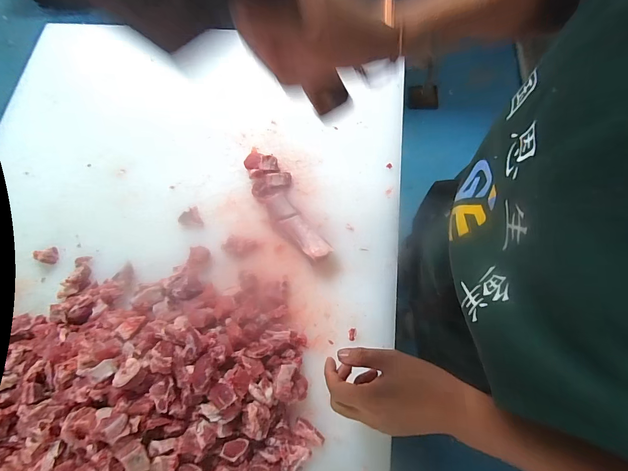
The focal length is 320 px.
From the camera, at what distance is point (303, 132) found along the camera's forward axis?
59.5 cm

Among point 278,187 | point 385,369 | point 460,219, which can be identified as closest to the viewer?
point 460,219

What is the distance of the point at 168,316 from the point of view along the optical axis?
467 millimetres

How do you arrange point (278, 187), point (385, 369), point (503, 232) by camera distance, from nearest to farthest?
point (503, 232), point (385, 369), point (278, 187)

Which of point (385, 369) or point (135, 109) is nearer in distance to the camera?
point (385, 369)

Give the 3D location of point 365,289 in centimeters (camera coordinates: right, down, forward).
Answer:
(8.2, 8.6, 50.6)

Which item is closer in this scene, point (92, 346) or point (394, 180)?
point (92, 346)

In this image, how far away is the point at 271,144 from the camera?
23.25 inches

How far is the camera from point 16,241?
1.774 ft

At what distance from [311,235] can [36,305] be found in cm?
44.8

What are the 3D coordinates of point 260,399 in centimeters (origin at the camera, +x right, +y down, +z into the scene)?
(-7.3, 22.1, 43.2)

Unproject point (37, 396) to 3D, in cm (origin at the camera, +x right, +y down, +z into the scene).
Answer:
(-35.7, 20.8, 41.5)

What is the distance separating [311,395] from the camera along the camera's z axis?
46.6cm

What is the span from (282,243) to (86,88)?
48.0 cm

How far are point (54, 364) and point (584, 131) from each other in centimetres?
60.3

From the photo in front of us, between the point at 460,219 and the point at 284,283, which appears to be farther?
the point at 284,283

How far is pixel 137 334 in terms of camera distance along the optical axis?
1.476ft

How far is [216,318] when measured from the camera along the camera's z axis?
47.2 centimetres

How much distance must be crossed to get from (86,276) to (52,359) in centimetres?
12.6

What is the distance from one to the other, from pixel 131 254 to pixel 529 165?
557mm

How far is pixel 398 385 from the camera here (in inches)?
13.18

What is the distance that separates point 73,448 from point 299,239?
38.4cm

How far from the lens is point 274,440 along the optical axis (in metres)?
0.428
